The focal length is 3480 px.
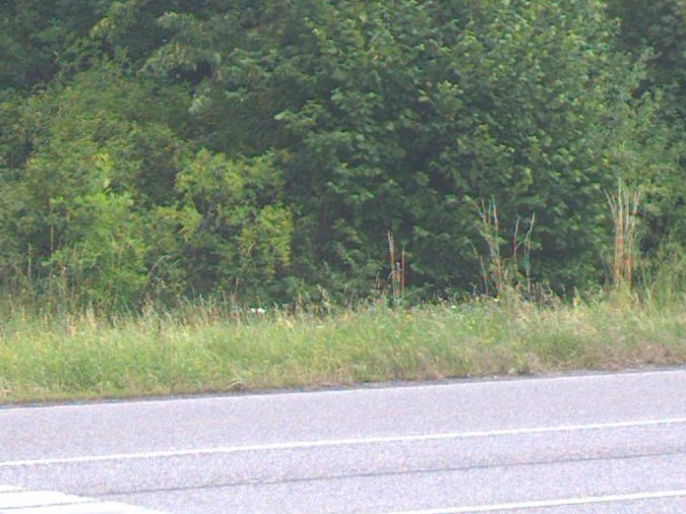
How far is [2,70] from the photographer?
35950 millimetres

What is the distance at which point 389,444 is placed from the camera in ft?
53.9

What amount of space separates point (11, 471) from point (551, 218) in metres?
14.8

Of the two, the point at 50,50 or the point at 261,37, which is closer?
the point at 261,37

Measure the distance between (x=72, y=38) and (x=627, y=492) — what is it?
23.3 metres

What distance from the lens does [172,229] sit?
96.7 feet

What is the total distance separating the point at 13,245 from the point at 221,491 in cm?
1709

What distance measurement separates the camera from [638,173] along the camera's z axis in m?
30.1

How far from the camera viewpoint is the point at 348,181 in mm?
29852

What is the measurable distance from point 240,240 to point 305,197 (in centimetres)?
72

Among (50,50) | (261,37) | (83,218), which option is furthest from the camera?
(50,50)

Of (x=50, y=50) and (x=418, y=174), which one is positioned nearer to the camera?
(x=418, y=174)

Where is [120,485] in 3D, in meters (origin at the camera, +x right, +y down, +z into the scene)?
(-0.92, 0.93, 14.36)

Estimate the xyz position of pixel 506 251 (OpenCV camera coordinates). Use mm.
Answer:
(1384, -47, 29466)

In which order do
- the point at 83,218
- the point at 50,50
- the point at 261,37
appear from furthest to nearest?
the point at 50,50 > the point at 261,37 > the point at 83,218

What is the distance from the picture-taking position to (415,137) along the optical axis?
29.5 meters

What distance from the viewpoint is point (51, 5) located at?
3658 cm

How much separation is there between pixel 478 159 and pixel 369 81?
1.17 meters

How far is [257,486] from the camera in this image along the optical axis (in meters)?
14.2

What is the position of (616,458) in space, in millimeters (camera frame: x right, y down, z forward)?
(1192, 873, 15266)

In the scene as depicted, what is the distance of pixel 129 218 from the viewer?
28.8 m

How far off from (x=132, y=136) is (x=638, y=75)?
197 inches

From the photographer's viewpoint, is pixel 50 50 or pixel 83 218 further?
pixel 50 50
